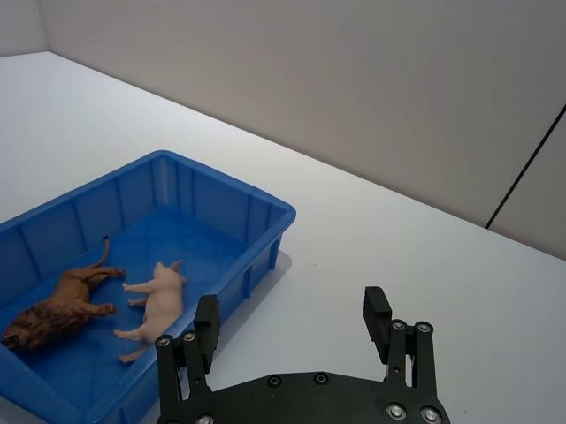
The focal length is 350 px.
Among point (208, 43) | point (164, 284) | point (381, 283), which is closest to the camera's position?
point (164, 284)

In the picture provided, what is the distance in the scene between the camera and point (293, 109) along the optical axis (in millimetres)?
566

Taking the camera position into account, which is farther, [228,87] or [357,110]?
[228,87]

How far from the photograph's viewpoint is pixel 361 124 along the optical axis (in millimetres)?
522

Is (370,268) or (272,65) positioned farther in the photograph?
(272,65)

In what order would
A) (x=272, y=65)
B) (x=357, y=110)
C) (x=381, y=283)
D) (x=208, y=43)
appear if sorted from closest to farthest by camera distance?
(x=381, y=283) → (x=357, y=110) → (x=272, y=65) → (x=208, y=43)

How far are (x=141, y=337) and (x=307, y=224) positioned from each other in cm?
23.9

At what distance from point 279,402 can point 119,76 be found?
2.584ft

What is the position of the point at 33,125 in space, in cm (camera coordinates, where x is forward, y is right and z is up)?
(53.6, -38.5, 13.5)

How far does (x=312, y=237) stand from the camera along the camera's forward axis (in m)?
0.42

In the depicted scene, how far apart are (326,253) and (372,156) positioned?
20.7 cm

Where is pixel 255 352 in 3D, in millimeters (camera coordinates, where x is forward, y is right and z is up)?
(295, -22, -119)

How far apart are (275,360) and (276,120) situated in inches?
16.22

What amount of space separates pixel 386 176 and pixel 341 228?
0.491ft

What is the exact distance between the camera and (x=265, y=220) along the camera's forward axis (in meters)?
0.36

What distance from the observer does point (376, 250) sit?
422 mm

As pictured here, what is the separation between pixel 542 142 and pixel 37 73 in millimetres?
870

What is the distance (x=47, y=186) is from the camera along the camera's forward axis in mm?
430

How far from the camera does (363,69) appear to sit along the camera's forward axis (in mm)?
483

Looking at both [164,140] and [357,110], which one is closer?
[357,110]

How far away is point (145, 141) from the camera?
0.55 metres

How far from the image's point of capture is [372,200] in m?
0.51

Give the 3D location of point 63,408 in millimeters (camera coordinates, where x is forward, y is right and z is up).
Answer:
(181, -114, -103)
